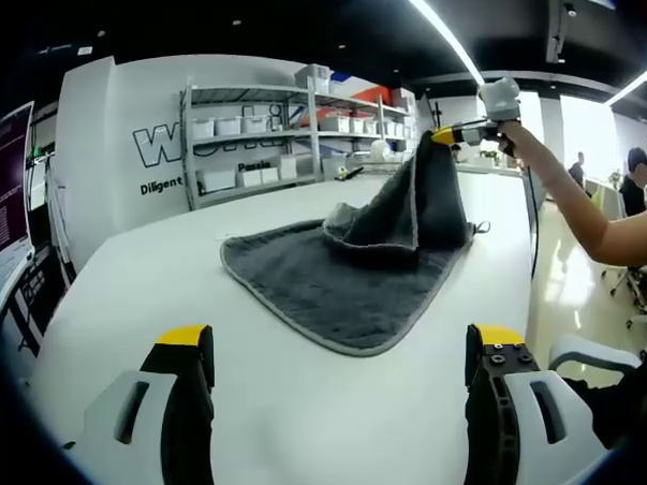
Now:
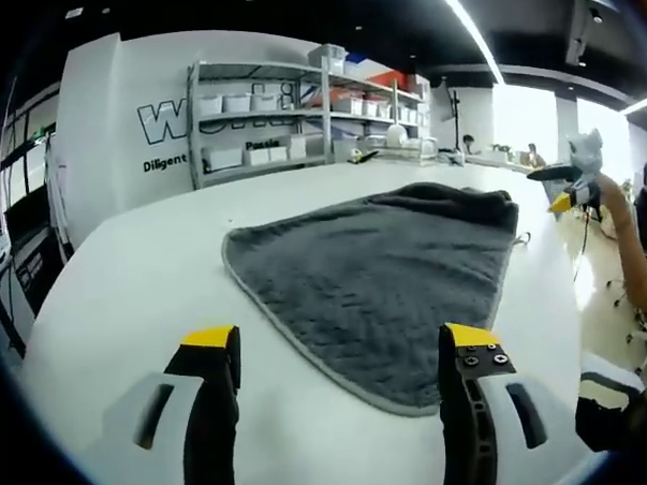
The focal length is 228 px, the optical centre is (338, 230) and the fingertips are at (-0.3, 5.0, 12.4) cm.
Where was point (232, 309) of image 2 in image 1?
[230, 296]
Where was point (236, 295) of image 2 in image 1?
[233, 287]
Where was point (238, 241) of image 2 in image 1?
[234, 248]
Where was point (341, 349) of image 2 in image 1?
[322, 320]
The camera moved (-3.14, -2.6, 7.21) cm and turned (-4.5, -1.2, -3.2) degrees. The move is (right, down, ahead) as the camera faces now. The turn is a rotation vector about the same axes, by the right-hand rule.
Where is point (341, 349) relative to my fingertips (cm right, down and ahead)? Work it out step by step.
Same point in image 1: (322, 320)
Lens distortion: too large to triangulate
Depth ≈ 15.4 cm
Right of the camera ≈ 0.2 cm
Down from the camera ≈ 8.9 cm
Offset = (right, down, depth) - fingertips = (0.2, 8.9, 15.4) - (-0.3, 5.0, 12.4) = (0.5, 3.9, 3.0) cm
Between the fingers? no
